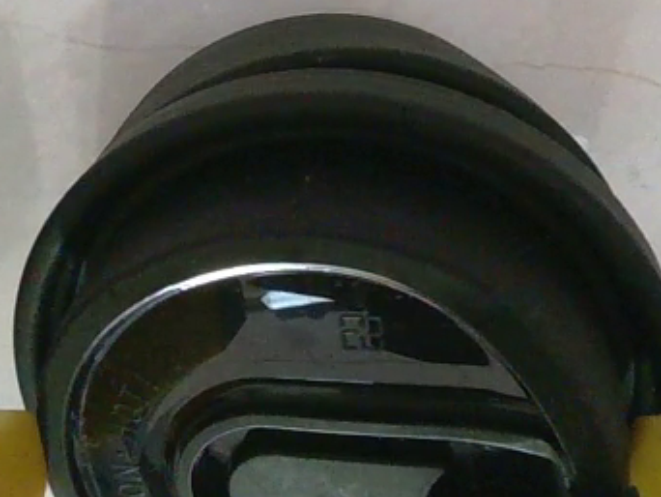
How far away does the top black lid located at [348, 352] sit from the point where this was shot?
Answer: I'd estimate 8.6 centimeters.
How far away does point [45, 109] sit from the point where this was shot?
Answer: I'd estimate 12.9 centimeters.
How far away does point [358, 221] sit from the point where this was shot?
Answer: I'd estimate 8.1 centimeters.
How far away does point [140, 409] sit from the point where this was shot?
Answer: I'd estimate 9.3 centimeters.
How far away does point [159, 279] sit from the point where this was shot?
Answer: I'd estimate 8.3 centimeters.
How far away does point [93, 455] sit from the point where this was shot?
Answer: I'd estimate 9.8 centimeters.
